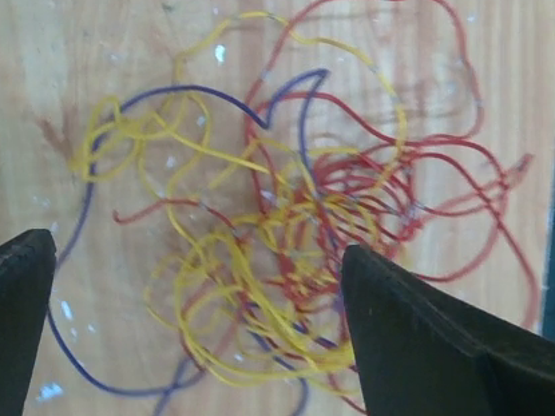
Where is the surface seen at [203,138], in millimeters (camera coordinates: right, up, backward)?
(-29, 28, -226)

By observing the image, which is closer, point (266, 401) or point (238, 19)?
point (238, 19)

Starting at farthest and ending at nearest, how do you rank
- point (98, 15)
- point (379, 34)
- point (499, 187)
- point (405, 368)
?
point (499, 187) → point (379, 34) → point (98, 15) → point (405, 368)

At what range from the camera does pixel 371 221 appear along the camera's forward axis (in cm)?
25.2

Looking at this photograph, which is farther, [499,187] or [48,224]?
[499,187]

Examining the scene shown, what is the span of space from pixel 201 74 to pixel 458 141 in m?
0.11

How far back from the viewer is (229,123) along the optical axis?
226 mm

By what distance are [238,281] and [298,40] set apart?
10.3cm

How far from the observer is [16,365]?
0.12 metres

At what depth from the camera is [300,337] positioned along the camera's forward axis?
265 mm

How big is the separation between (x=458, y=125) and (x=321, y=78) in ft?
0.20

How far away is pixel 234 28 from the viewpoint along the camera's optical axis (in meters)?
0.21

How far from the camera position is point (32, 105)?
0.21 metres

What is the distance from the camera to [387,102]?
23.6 centimetres

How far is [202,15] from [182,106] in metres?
0.04

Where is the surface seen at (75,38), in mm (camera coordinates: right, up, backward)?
(-75, 63, -205)

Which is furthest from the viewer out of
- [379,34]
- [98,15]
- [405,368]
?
[379,34]

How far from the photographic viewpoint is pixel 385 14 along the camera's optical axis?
0.22 metres

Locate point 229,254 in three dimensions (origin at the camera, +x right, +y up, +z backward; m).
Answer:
(-0.021, -0.020, -0.245)

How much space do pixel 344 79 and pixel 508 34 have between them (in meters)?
0.07

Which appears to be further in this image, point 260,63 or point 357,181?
point 357,181

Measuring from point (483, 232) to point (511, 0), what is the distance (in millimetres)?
96

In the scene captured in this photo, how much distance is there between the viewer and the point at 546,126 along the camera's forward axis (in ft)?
0.83
